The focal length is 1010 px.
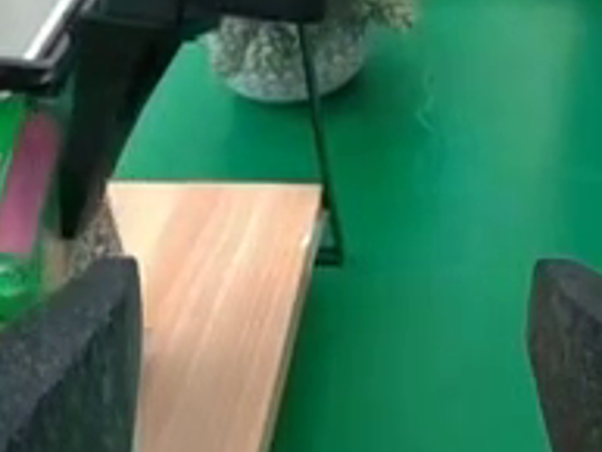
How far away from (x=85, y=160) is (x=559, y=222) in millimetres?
265

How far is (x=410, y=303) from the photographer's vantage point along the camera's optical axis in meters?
0.456

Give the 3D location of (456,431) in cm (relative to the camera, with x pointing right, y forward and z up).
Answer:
(6.0, 40.6, -7.9)

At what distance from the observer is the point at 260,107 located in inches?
22.61

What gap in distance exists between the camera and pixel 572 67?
0.565 m

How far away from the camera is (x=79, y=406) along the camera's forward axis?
82 millimetres

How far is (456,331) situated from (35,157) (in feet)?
0.714

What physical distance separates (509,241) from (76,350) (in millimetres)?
410

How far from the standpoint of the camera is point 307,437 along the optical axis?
41.3cm

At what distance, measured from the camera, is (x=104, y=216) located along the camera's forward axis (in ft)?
1.205

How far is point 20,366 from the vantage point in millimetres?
79

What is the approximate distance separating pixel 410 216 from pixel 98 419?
0.414 meters

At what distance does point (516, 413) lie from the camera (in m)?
0.409

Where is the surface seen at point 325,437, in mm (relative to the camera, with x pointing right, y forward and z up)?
(9, 412, -83)

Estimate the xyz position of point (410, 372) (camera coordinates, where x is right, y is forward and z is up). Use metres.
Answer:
(0.044, 0.429, -0.060)

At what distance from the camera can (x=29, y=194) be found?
280 mm
